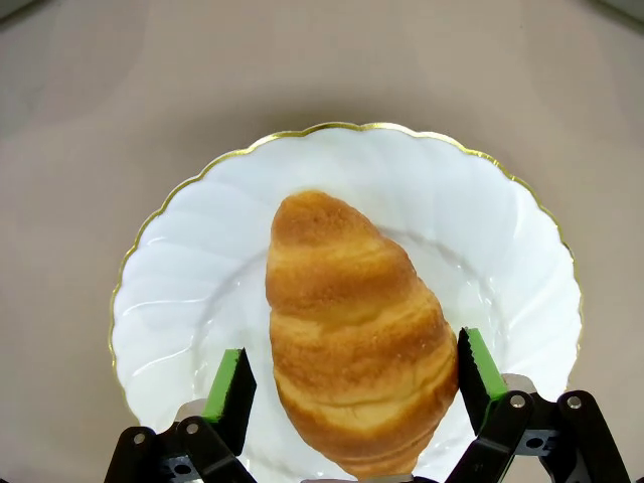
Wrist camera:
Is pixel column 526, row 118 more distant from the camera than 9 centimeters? Yes
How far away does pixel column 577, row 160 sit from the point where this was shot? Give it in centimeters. 13.4
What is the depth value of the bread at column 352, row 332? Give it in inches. 4.3
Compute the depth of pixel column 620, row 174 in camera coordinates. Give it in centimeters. 13.5
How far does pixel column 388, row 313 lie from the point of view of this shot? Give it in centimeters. 11.1
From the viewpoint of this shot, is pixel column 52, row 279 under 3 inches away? No
